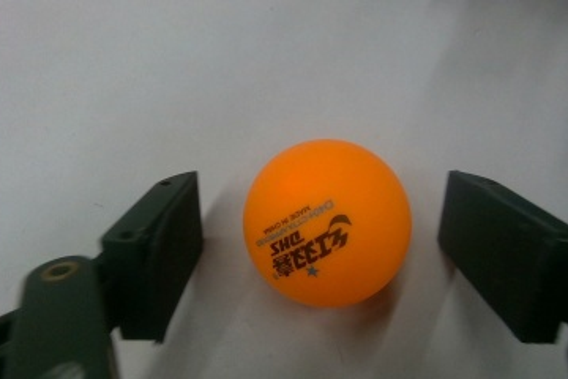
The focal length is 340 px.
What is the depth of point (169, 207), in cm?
7.1
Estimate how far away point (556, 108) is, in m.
0.123
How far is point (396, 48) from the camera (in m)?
0.139
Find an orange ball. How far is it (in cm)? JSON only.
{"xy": [327, 221], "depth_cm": 6.4}
